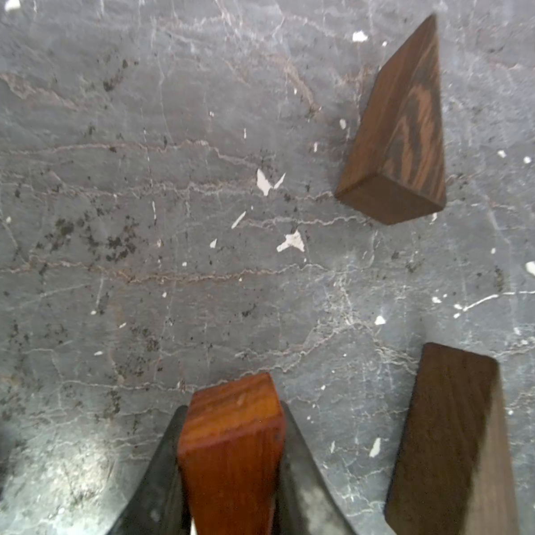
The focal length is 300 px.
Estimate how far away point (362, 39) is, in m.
0.129
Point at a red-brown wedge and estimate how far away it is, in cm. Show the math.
Pixel: (231, 462)
Edges: (177, 454), (282, 454)
Apparent size = 282 - 177 = 105 px
True size ~ 2.4 cm
Distance = focal length * true size / apparent size = 300 * 2.4 / 105 = 6.9 cm
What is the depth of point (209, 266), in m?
0.111
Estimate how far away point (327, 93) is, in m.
0.124
